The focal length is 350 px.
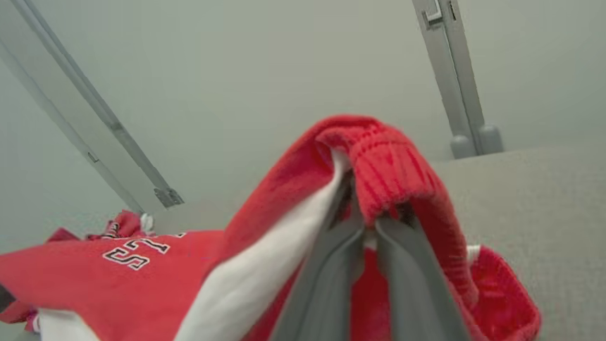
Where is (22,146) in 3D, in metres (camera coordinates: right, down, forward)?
(-0.674, -0.061, 0.931)

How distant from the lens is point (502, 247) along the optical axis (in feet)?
0.807

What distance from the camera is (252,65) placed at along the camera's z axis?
0.773 m

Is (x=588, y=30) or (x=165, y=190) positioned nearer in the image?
(x=588, y=30)

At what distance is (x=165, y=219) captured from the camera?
568mm

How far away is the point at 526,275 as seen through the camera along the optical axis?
221 mm

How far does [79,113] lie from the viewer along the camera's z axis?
1044mm

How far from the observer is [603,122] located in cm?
53.3

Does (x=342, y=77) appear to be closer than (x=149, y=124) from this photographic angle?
Yes

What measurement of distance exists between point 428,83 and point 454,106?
69mm

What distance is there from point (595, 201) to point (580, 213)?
18 mm

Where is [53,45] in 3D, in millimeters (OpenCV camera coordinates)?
(-652, -330, 984)

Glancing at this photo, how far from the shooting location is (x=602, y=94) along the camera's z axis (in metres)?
0.509

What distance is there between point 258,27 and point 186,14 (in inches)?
6.83

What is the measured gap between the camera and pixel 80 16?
0.902m

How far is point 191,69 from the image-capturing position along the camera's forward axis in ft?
2.805

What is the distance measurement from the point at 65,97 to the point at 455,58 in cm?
100.9

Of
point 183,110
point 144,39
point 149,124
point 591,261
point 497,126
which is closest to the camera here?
point 591,261

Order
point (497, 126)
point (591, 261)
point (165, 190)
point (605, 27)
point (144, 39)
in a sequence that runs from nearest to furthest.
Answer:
point (591, 261) < point (605, 27) < point (497, 126) < point (144, 39) < point (165, 190)

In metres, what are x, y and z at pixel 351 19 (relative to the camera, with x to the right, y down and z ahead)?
(0.090, -0.277, 0.614)

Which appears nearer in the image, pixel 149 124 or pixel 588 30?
pixel 588 30

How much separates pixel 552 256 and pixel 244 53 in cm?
69.3

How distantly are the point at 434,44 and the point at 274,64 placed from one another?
0.337 metres
